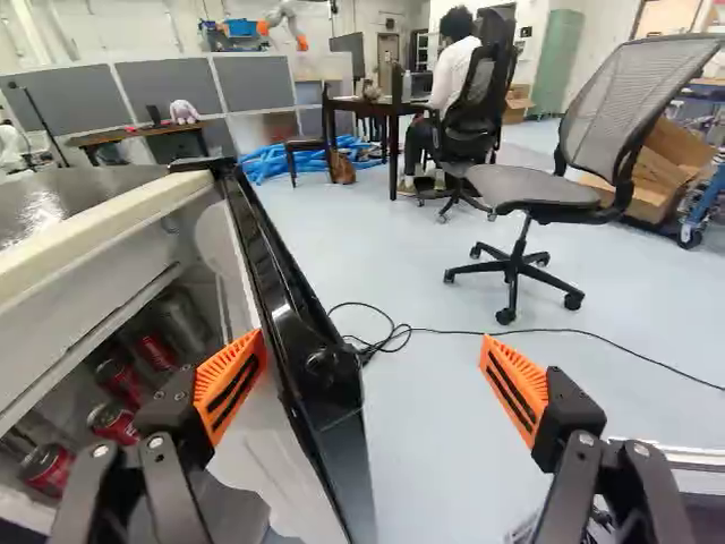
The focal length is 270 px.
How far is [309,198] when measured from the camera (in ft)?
8.63

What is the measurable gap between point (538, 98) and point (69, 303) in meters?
7.64

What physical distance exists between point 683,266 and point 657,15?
6.14 m

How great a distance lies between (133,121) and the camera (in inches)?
97.32

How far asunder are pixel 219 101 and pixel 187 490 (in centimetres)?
384.5

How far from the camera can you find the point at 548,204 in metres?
0.95

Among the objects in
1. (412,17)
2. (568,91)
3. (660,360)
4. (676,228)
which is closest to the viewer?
(660,360)

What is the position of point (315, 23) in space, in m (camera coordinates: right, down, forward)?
(-1.412, -6.270, 6.311)

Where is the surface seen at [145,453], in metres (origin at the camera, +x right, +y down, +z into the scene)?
(-0.085, 0.063, 0.098)

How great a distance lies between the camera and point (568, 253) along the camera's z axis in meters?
1.69

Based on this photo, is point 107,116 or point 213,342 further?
point 107,116

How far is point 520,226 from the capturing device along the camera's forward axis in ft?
6.63

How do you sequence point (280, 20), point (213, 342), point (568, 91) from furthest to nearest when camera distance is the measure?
point (568, 91)
point (280, 20)
point (213, 342)

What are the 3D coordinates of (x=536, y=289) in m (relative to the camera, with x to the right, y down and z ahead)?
(0.856, 0.026, 1.421)

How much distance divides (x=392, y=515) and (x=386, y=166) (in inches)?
141.46

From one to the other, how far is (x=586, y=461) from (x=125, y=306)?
545 millimetres

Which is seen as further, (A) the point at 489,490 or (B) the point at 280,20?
(B) the point at 280,20

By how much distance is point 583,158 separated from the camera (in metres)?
1.10

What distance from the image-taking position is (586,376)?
3.288 ft

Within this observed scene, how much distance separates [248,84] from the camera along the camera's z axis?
297.8cm

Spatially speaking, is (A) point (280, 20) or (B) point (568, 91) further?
(B) point (568, 91)

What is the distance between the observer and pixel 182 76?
8.517ft

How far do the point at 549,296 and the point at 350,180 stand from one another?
2297 millimetres
